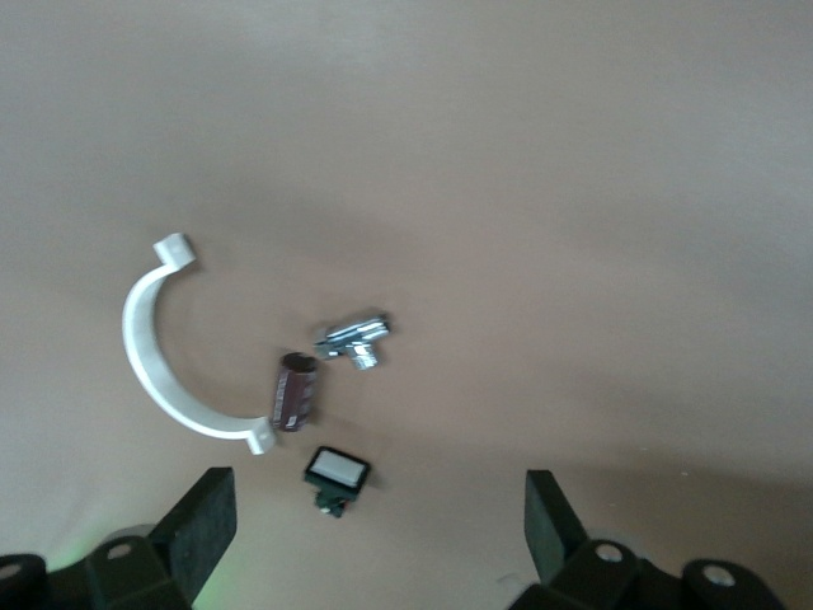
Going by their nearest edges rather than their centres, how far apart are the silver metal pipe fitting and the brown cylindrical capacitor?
18 millimeters
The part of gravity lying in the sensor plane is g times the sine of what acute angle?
24 deg
